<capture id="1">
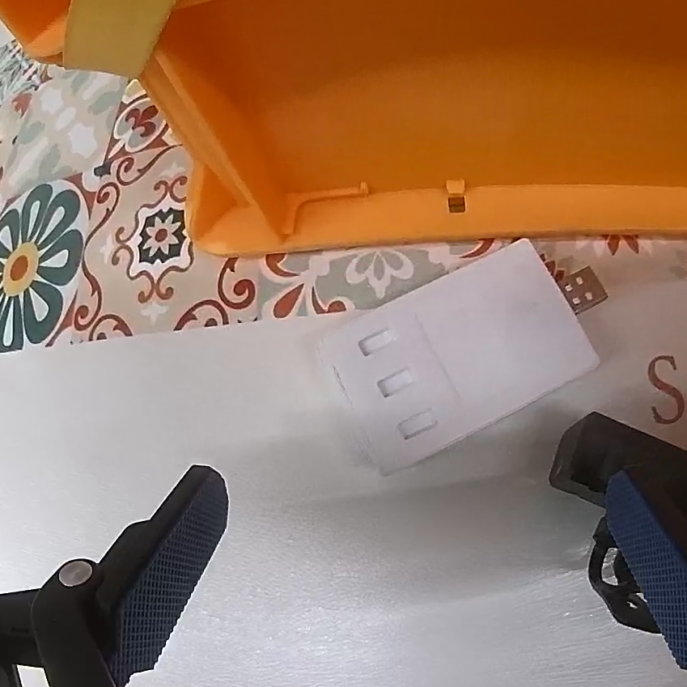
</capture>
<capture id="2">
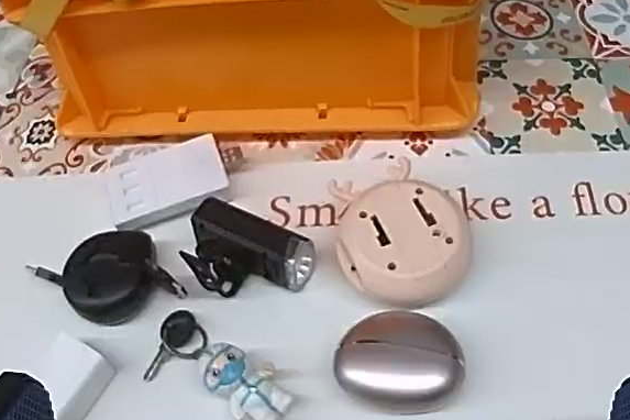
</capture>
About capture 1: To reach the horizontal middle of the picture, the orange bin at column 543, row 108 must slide left.
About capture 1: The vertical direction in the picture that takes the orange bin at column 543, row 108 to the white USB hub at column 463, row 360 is down.
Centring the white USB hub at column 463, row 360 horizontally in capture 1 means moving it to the left.
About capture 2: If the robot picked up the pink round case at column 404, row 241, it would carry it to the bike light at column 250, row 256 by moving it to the left in the frame.
